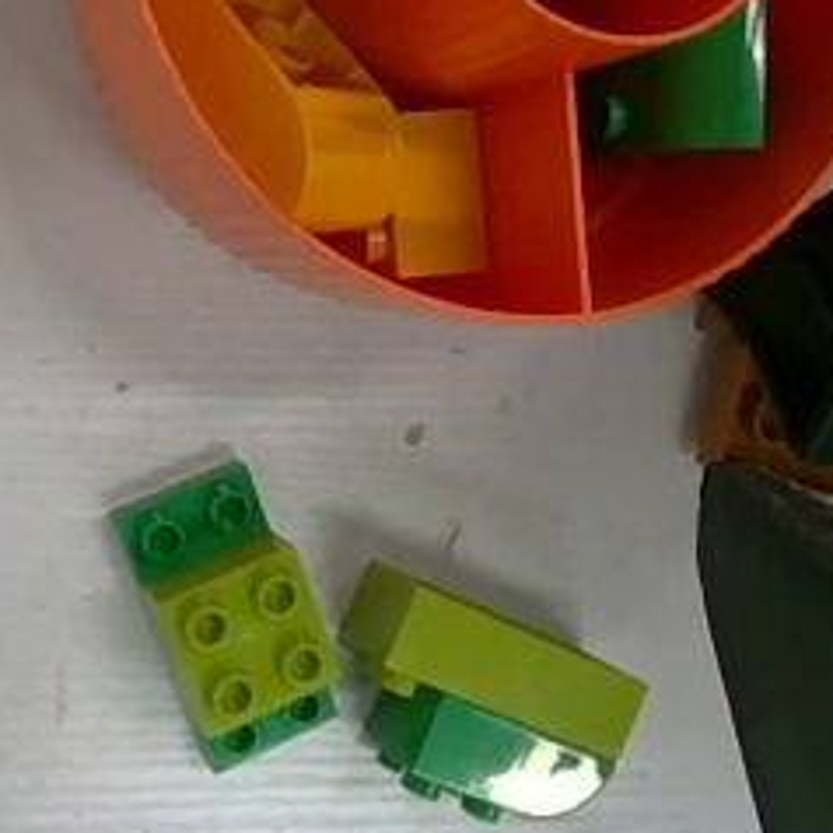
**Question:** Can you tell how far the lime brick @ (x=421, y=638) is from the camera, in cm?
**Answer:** Its depth is about 29.7 cm.

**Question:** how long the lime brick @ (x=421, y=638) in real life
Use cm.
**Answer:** Best guess, 6.9 cm.

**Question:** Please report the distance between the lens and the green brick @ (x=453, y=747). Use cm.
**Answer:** Roughly 30.1 cm from the viewpoint.

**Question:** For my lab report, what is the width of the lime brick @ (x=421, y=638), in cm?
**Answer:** Just about 2.1 cm.

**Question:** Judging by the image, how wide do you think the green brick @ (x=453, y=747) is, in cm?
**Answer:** 2.2 cm or so.

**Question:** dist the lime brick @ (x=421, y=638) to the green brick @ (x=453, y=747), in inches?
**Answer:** I'd say 1.0 in.

